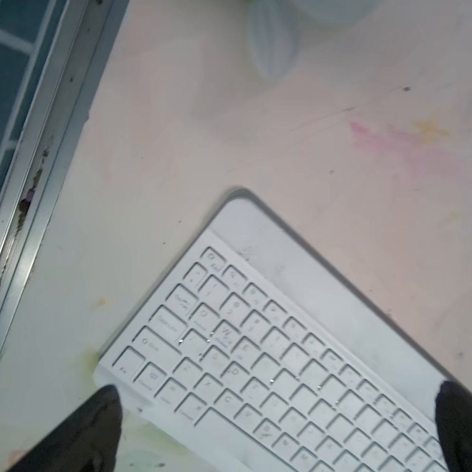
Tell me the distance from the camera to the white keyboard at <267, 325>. 0.208 m
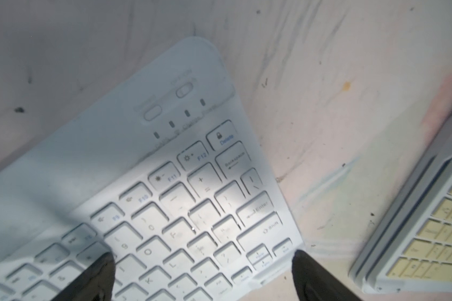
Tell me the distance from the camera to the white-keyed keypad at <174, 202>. 0.095 m
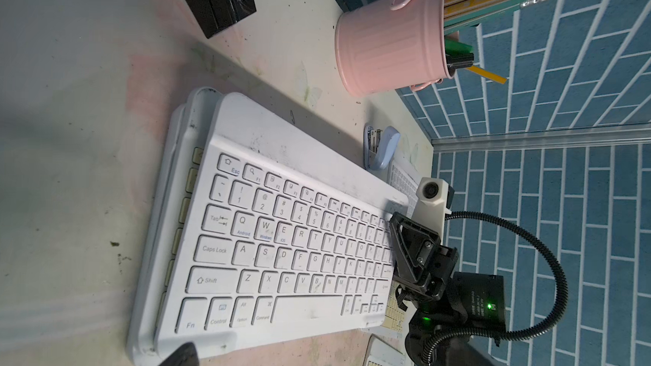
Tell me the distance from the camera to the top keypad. 0.184 m
